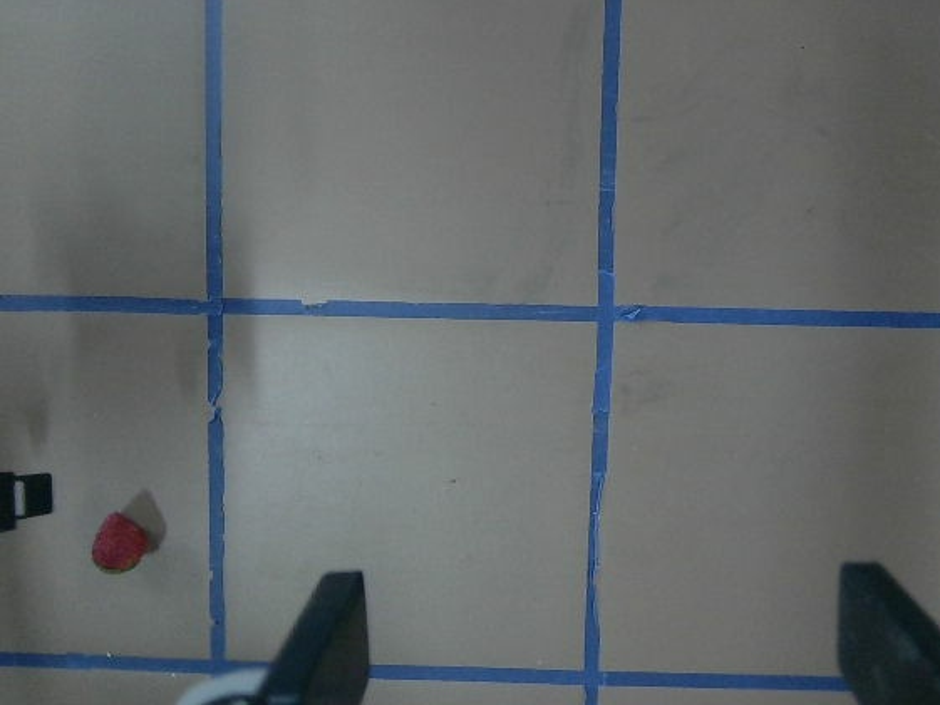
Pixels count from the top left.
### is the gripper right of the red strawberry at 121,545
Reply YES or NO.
YES

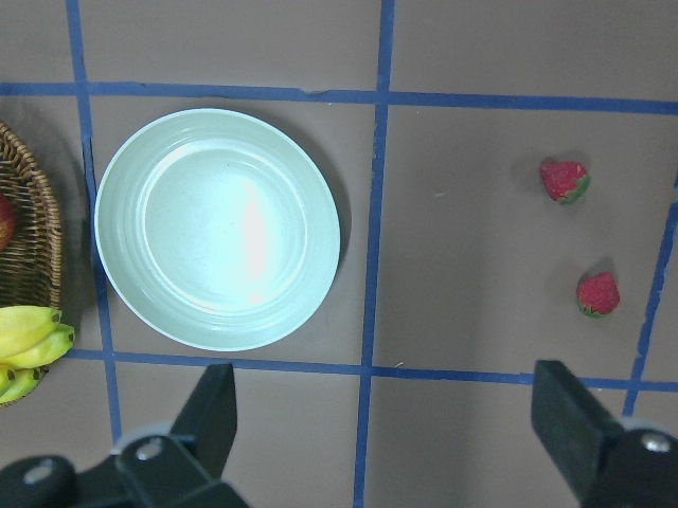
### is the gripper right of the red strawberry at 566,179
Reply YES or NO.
NO

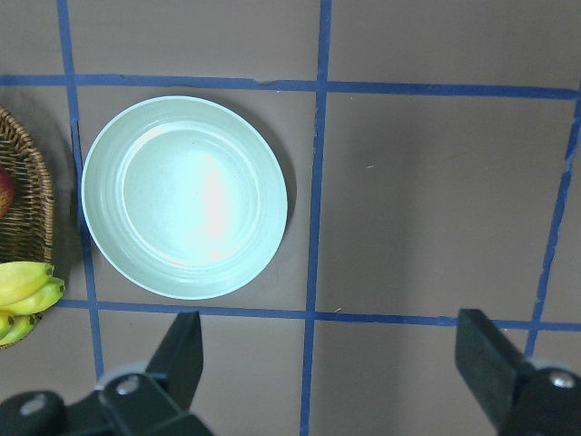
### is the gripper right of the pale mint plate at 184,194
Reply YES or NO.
YES

